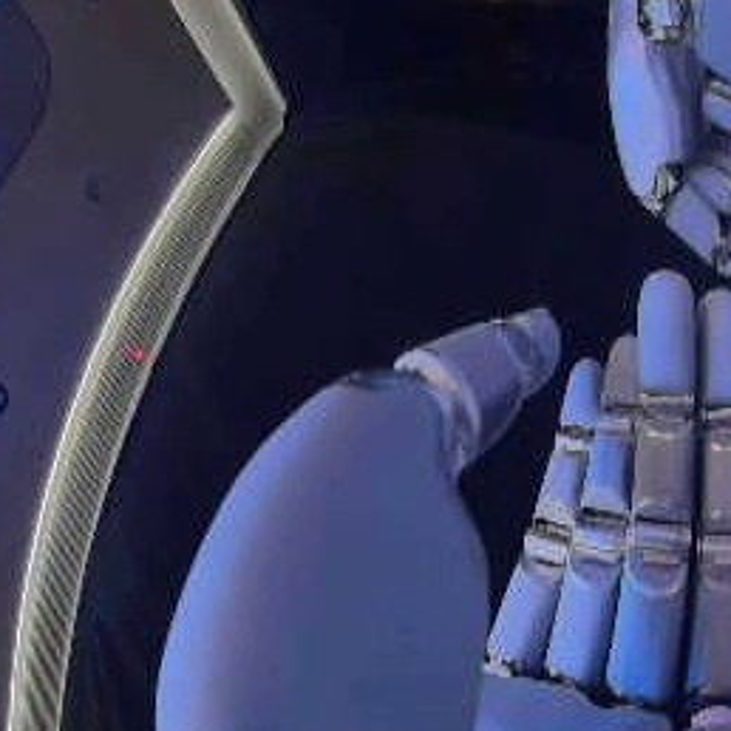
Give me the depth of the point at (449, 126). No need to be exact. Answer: Along the camera's viewing axis, the point at (449, 126) is 43 in out.
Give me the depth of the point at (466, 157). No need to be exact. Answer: Along the camera's viewing axis, the point at (466, 157) is 39 in out.
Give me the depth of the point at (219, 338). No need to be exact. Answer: Along the camera's viewing axis, the point at (219, 338) is 49 in out.
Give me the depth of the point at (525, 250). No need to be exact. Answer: Along the camera's viewing axis, the point at (525, 250) is 30 in out.
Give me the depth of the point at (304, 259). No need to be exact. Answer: Along the camera's viewing axis, the point at (304, 259) is 46 in out.
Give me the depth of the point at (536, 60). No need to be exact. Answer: Along the camera's viewing axis, the point at (536, 60) is 40 in out.
